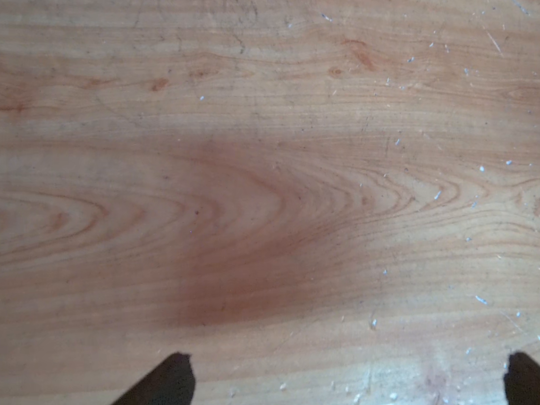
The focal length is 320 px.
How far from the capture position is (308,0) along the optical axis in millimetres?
188

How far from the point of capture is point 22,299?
175mm

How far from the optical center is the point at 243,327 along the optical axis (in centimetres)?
16.2

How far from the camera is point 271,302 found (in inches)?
6.38

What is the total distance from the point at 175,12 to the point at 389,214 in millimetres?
161

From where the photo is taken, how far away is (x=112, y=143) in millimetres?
184

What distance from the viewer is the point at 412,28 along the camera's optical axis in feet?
0.587

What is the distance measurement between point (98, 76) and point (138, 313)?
0.116 metres

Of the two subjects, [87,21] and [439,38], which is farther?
[87,21]

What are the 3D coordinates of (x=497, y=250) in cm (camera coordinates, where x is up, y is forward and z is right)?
(-2.5, 15.2, 12.5)

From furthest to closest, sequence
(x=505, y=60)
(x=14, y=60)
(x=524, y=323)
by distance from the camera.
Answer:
(x=14, y=60) → (x=505, y=60) → (x=524, y=323)

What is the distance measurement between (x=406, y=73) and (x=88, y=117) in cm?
17.3

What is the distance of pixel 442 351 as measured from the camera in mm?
148

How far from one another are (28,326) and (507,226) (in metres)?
0.240

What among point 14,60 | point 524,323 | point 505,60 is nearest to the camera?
point 524,323

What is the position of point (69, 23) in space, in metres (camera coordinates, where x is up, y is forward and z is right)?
(0.091, 0.198, -0.103)

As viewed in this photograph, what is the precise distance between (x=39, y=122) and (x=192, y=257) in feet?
0.327

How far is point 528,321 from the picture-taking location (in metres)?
0.145

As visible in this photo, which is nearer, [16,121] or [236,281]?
[236,281]

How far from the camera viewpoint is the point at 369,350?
0.502 feet

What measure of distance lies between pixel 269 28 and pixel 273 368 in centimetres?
17.2

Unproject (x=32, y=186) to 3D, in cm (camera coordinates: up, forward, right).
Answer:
(0.8, 18.4, -10.9)

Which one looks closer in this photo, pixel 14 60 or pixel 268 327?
pixel 268 327
